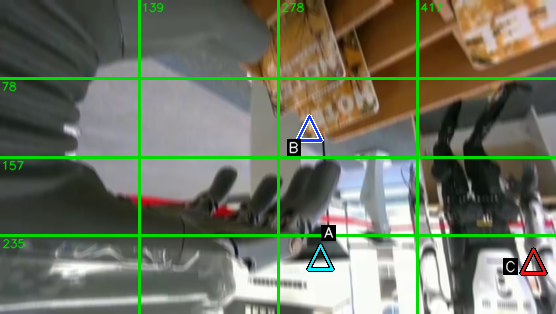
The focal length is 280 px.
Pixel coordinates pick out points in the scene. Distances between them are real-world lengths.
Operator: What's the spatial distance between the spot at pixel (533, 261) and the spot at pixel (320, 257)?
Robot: Roughly 156.8 cm.
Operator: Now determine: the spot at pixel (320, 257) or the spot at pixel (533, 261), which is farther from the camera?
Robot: The spot at pixel (533, 261).
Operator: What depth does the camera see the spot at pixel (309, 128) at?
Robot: Roughly 17.6 cm.
